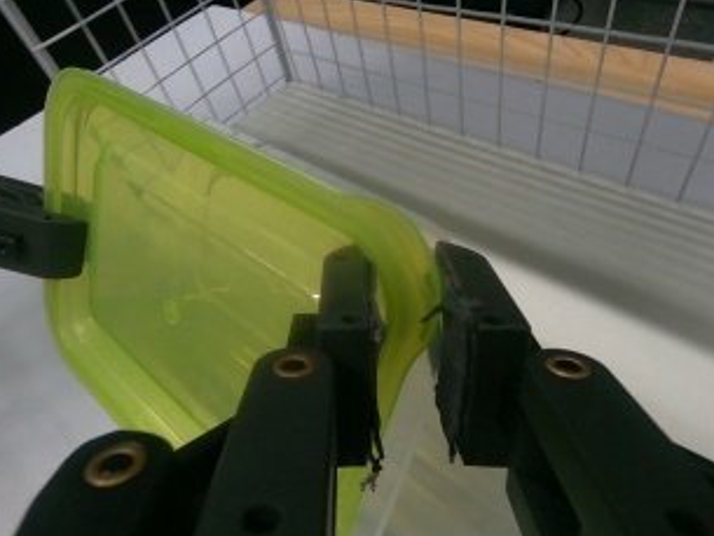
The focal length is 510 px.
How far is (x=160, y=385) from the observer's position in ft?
0.63

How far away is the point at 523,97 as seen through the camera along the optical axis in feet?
1.13

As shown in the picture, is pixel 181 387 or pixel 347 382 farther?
pixel 181 387

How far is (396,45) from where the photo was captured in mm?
425

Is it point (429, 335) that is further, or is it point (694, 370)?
point (694, 370)

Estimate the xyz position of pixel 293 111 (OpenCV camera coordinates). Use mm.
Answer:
(-47, -116, 374)

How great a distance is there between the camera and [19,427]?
264 millimetres

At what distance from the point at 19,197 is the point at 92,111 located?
5.1 centimetres

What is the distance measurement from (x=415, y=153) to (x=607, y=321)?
154 millimetres

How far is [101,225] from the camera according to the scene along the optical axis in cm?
19.2

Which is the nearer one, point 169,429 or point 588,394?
point 588,394

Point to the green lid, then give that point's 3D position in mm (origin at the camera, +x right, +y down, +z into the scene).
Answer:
(209, 251), at (-52, -6, 178)

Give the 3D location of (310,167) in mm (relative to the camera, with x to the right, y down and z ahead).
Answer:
(-30, -66, 331)

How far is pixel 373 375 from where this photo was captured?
0.08 metres

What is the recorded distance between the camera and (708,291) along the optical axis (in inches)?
8.88

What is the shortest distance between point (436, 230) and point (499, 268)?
4.1cm

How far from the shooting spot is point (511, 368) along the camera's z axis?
7.6cm

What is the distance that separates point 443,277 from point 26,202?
177 millimetres
